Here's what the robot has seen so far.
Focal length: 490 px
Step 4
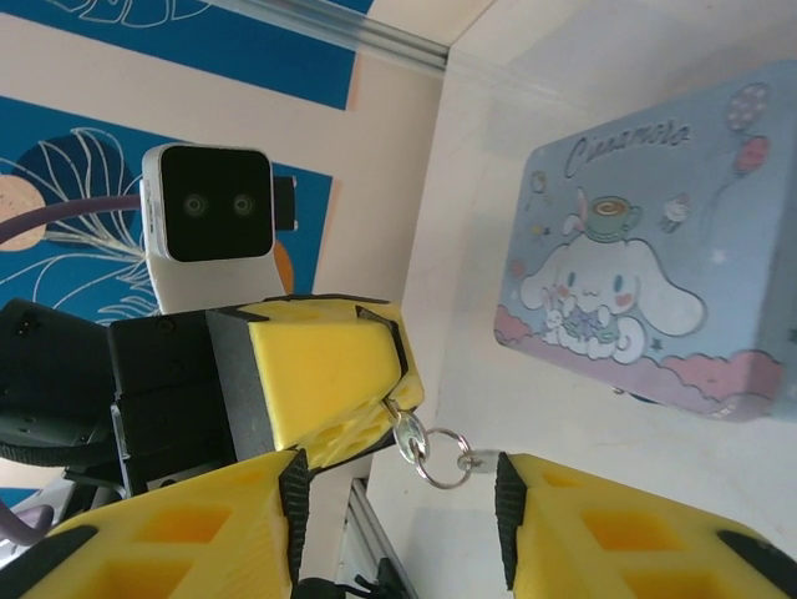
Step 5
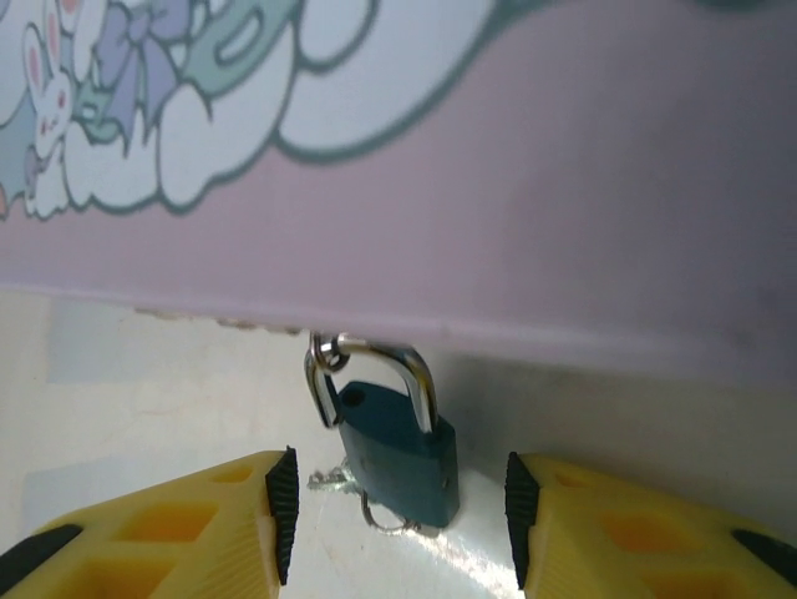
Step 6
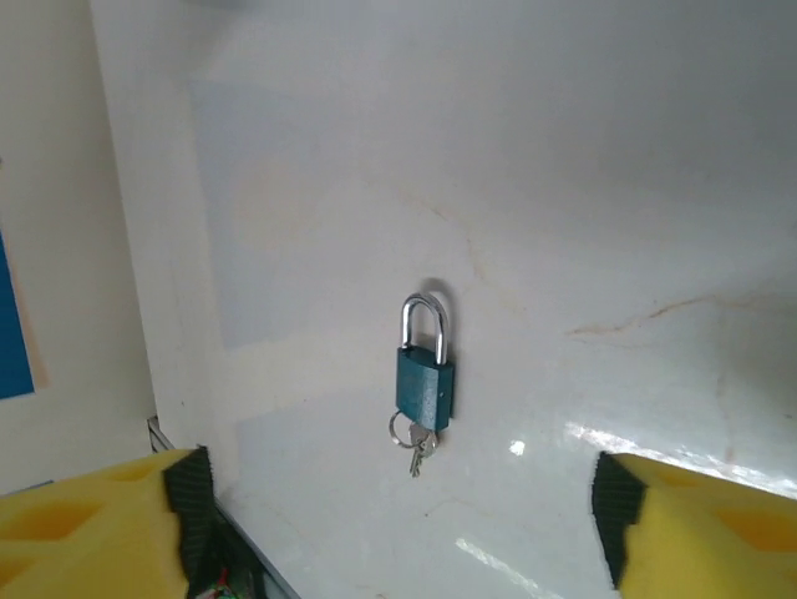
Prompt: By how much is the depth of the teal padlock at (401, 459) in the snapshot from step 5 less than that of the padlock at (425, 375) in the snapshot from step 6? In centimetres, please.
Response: 7.9 cm

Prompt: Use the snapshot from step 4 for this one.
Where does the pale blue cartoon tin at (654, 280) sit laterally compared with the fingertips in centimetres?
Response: 10.7 cm right

